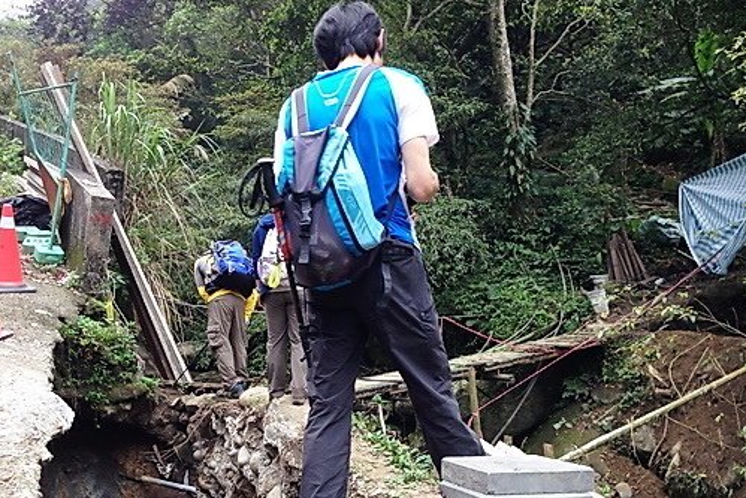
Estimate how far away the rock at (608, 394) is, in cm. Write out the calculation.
Opposite edges: (590, 393), (621, 395)
Actual size ≈ 36.3 cm
Apparent size = √((621 − 590)² + (395 − 393)²) = 31 px
Focal length ≈ 860 px
Distance = focal length × actual size ÷ apparent size = 860 × 36.3 ÷ 31 = 1007.0 cm
